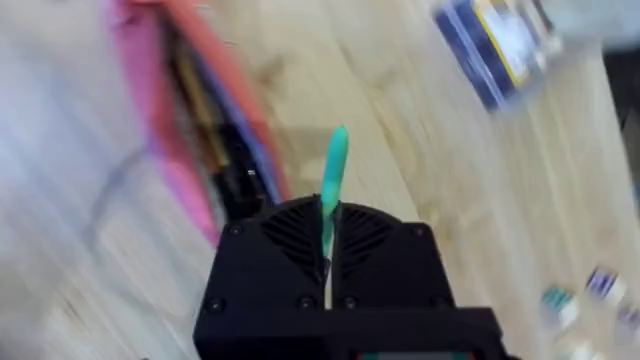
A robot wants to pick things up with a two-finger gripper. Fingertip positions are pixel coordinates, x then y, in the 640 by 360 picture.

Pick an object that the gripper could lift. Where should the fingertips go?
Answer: [[543, 322], [565, 282]]

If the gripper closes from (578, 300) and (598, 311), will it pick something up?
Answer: No

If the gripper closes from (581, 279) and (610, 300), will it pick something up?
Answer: Yes

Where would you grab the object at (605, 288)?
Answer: [[587, 303], [609, 260]]

